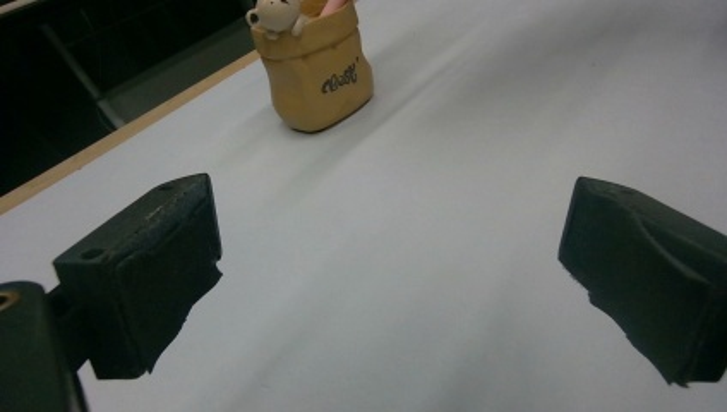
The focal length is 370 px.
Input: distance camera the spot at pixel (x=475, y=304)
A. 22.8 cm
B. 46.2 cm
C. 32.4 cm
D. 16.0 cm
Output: D
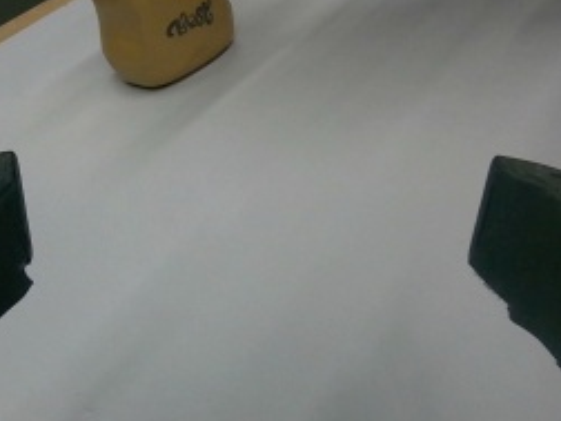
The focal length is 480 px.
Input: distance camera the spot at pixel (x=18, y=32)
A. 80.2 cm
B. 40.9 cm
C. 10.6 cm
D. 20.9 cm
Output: B
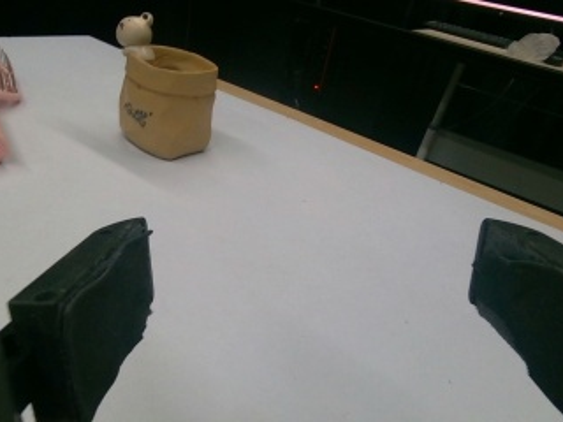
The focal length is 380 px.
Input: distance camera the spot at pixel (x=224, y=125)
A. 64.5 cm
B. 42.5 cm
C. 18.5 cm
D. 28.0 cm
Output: B
